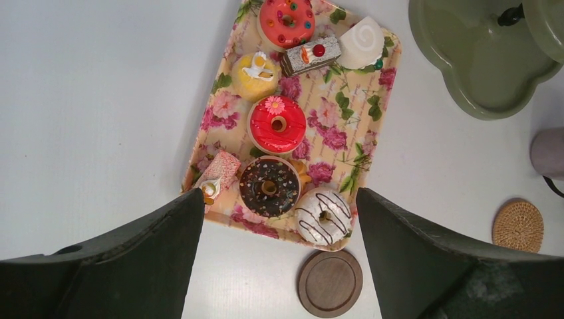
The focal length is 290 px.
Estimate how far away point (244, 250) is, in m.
0.343
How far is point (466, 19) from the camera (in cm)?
41.6
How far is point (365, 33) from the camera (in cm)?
34.0
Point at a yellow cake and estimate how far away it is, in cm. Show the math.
Pixel: (255, 71)
Opposite edges: (239, 95), (271, 60)
Apparent size = sqrt((271 - 239)^2 + (95 - 60)^2) = 47 px
Real size ≈ 5.3 cm
Distance from the camera = focal length * real size / apparent size = 290 * 5.3 / 47 = 32.7 cm
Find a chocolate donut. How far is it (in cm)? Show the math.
Pixel: (269, 182)
Opposite edges: (243, 173), (297, 200)
Apparent size = sqrt((297 - 243)^2 + (200 - 173)^2) = 60 px
Real size ≈ 6.6 cm
Distance from the camera = focal length * real size / apparent size = 290 * 6.6 / 60 = 31.9 cm
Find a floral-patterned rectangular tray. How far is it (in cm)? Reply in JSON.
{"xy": [341, 96], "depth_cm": 36.9}
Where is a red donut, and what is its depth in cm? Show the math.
Pixel: (277, 117)
Opposite edges: (247, 125), (305, 125)
Apparent size = 305 - 247 = 58 px
Real size ≈ 6.5 cm
Distance from the camera = focal length * real size / apparent size = 290 * 6.5 / 58 = 32.5 cm
